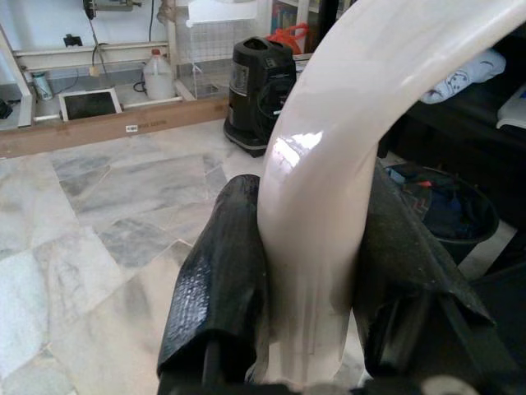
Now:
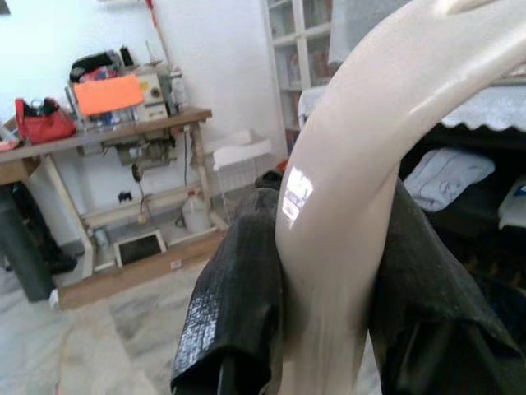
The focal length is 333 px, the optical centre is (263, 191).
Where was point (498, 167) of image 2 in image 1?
[507, 68]
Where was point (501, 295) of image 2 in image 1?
[468, 198]
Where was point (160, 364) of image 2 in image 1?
[109, 223]
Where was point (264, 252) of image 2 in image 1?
on the gripper
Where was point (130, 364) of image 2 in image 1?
[76, 219]
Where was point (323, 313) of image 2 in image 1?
moved
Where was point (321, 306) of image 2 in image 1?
moved
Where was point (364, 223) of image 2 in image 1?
moved
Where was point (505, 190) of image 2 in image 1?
[509, 92]
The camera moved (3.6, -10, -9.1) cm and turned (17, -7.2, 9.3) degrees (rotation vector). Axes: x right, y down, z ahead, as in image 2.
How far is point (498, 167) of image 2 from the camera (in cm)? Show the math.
Match in image 1: (507, 68)
Lens distortion: small
Without the rotation = (507, 68) rotated by (-17, 7.2, -9.3) degrees = (537, 124)
Parallax in y = 124 − 167 = -43 px
Pixels from centre = 124 − 191 = -67 px
Depth = (focal length × move down − pixels from centre × move ahead) / parallax = (333 × (-10) − (-67) × (-9.1)) / (-43) = (-3330 − 609.7) / (-43) = -3939.7 / (-43) = 91.6 cm
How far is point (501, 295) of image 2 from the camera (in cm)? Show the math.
Match in image 1: (468, 198)
Lens distortion: small
Without the rotation = (468, 198) rotated by (-17, 7.2, -9.3) degrees = (547, 263)
Parallax in x = 547 − 501 = 46 px
Pixels from centre = 547 − 263 = 284 px
Depth = (focal length × move right − pixels from centre × move ahead) / parallax = (333 × 3.6 − 284 × (-9.1)) / 46 = (1198.8 − (-2584.4)) / 46 = 3783.2 / 46 = 82.2 cm
